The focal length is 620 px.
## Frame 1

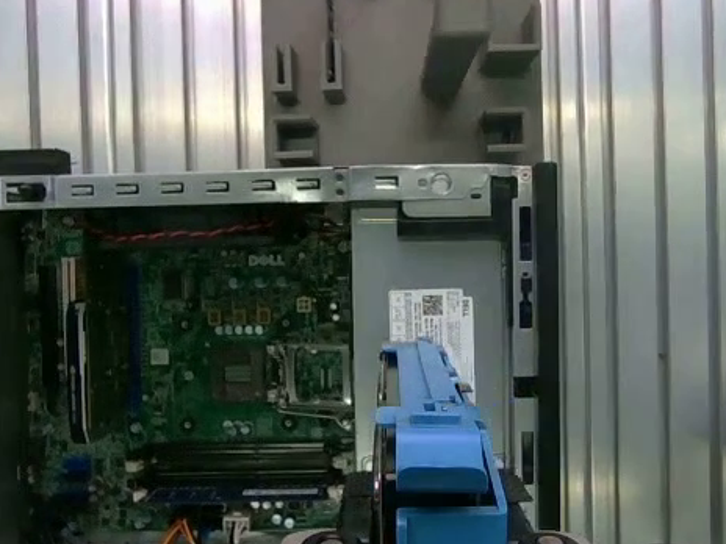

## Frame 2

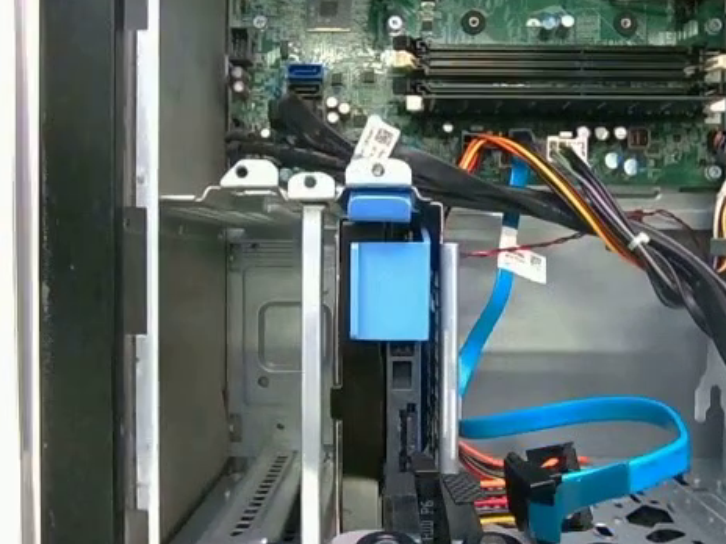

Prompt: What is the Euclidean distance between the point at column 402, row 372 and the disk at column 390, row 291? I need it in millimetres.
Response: Roughly 24 millimetres.

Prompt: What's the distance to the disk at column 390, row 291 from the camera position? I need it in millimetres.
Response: Roughly 165 millimetres.

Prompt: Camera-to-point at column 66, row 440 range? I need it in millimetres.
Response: Roughly 153 millimetres.

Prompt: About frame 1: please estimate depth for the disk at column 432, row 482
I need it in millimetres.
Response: Roughly 126 millimetres.

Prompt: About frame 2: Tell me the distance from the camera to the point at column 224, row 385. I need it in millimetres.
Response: Roughly 312 millimetres.

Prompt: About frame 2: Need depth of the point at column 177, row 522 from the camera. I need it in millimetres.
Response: Roughly 227 millimetres.

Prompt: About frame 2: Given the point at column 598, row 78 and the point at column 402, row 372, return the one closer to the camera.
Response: The point at column 402, row 372.

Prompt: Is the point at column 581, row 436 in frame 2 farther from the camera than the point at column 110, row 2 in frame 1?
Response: Nope.

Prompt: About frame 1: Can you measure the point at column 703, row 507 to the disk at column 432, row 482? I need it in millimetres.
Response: Roughly 447 millimetres.

